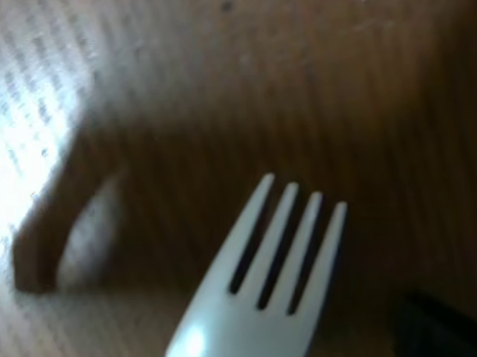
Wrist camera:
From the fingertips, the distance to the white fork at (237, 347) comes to 1.3 centimeters.
